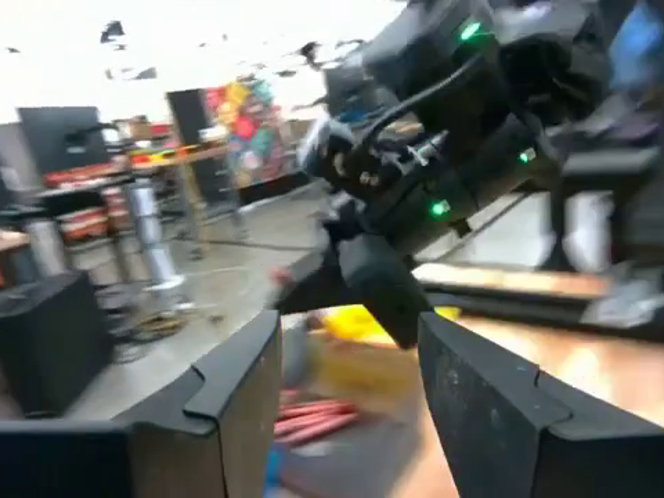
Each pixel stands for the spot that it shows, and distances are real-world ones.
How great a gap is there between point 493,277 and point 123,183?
3.08m

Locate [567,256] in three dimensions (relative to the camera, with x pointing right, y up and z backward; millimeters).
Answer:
(1281, -42, -2490)

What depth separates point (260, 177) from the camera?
18.816ft

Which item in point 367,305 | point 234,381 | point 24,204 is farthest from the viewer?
point 24,204

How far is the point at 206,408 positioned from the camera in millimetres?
60

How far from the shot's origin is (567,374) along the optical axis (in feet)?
1.62

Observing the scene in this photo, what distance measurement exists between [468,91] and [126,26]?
5.56 metres

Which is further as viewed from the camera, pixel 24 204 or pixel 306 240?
pixel 306 240

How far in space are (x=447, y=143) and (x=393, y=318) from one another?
115mm

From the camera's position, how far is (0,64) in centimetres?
416.3

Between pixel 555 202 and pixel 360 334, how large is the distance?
2.21 metres

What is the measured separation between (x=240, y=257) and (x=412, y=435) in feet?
12.43

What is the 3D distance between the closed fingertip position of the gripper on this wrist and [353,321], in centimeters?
50.4

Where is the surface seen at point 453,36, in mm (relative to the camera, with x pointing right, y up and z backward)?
(65, 115, -245)

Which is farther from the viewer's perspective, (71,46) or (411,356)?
(71,46)

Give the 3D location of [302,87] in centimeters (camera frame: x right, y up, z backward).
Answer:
(-36.2, 192.0, -534.2)

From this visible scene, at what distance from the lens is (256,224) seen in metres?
5.11

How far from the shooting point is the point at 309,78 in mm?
5287

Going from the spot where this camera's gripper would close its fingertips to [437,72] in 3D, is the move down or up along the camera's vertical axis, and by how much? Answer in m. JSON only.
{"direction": "up", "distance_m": 0.118}

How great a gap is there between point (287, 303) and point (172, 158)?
4.07m

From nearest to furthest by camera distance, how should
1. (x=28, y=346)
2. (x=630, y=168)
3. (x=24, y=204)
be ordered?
(x=630, y=168)
(x=28, y=346)
(x=24, y=204)

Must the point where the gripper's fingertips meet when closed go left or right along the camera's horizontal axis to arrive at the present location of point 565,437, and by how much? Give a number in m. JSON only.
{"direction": "right", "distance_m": 0.024}

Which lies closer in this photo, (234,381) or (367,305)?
(234,381)

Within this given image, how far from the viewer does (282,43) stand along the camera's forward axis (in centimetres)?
521.2

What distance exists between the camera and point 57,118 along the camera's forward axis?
280.1cm

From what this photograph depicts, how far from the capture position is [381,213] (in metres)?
0.29

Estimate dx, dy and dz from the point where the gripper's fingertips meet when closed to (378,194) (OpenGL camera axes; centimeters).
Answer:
(2.4, 5.5, -17.6)
